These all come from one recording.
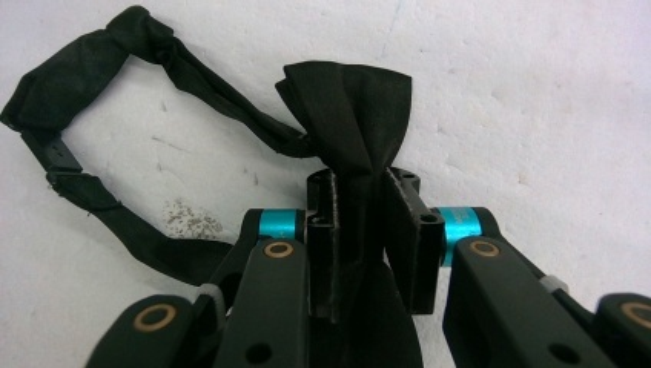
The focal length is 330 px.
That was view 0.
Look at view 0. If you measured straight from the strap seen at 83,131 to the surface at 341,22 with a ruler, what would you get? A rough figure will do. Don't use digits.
ten centimetres
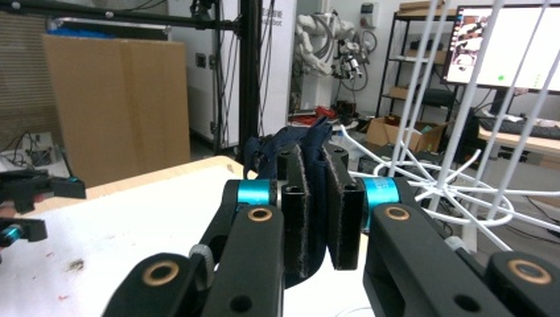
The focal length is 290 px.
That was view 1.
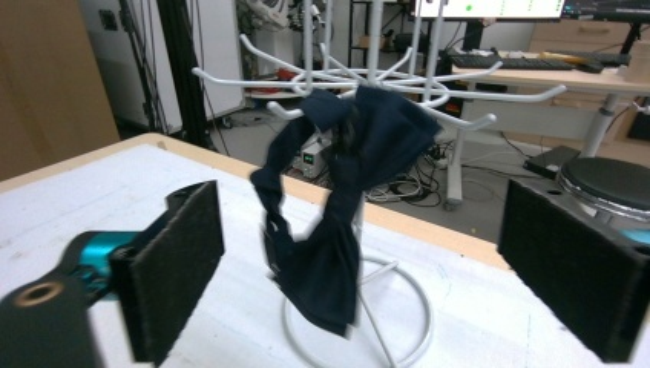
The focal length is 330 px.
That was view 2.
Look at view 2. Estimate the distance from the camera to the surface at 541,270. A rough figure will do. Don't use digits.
eight centimetres
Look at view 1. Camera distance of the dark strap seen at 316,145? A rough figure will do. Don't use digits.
eleven centimetres
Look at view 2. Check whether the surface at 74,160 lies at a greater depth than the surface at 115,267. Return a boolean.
true
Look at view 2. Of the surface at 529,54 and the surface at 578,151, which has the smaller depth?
the surface at 529,54
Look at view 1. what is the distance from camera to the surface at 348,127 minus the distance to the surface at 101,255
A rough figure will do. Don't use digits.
two hundred sixty-six centimetres
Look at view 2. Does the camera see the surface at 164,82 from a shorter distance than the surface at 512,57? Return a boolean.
false
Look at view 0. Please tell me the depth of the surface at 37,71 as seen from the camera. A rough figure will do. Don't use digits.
eleven centimetres
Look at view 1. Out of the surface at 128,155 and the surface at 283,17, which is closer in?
the surface at 128,155
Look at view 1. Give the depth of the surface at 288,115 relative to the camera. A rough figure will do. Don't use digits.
three hundred three centimetres
